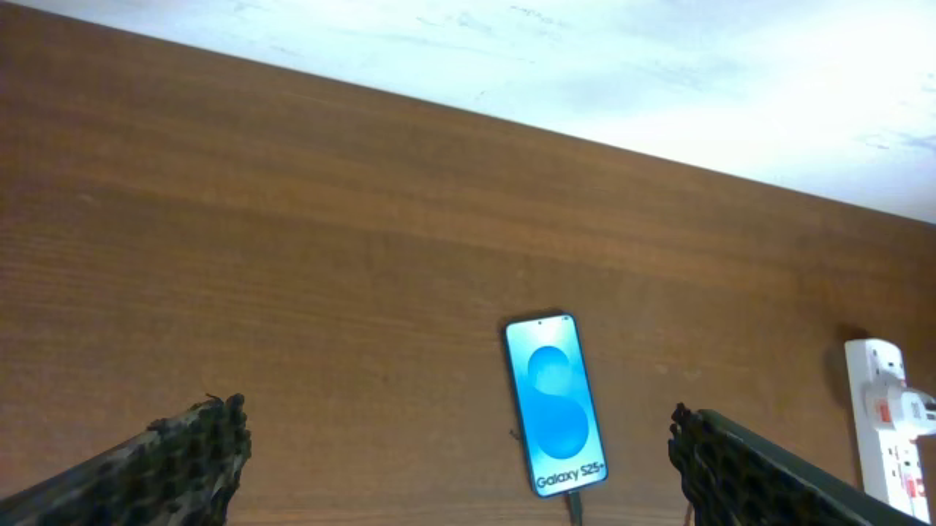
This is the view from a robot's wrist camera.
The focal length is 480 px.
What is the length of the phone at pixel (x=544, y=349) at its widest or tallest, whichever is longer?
approximately 6.1 inches
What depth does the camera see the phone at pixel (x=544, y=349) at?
approximately 17.9 inches
